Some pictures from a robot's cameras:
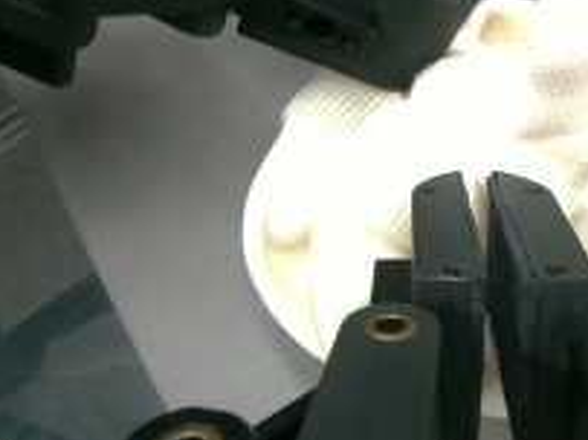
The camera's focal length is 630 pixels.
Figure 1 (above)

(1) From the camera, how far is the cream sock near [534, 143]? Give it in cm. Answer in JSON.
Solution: {"result_cm": 9.1}
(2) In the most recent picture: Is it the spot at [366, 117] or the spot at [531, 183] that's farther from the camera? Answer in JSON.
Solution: {"result": "spot at [366, 117]"}
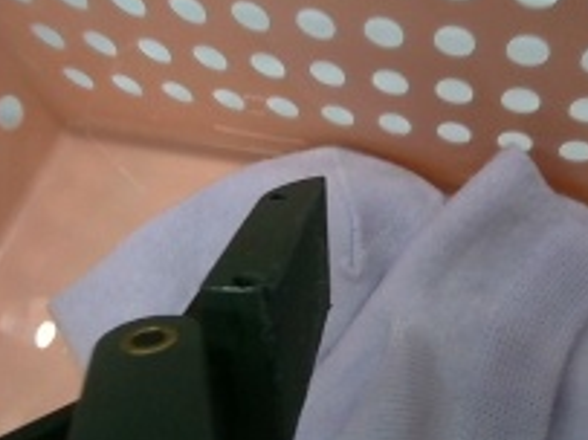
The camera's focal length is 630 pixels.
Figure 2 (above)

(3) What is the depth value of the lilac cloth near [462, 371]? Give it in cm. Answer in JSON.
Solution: {"result_cm": 12.4}
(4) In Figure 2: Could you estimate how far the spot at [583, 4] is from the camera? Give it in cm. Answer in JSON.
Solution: {"result_cm": 10.4}
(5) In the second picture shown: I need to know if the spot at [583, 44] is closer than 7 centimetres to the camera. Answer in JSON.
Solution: {"result": false}
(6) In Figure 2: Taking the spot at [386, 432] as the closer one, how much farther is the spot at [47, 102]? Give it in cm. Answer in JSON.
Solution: {"result_cm": 7.4}
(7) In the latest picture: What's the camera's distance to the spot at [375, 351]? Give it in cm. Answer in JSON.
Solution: {"result_cm": 12.8}
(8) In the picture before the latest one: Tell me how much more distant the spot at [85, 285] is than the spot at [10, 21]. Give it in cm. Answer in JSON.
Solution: {"result_cm": 6.0}
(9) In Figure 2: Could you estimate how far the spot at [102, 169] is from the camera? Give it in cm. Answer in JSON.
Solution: {"result_cm": 19.4}
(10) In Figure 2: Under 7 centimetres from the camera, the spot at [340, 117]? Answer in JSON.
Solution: {"result": false}
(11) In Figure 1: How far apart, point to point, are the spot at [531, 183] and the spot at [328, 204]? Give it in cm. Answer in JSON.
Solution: {"result_cm": 3.2}
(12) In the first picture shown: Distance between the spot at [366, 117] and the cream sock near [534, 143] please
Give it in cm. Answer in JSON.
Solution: {"result_cm": 2.9}
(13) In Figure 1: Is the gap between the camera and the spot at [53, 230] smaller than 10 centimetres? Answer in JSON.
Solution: {"result": false}
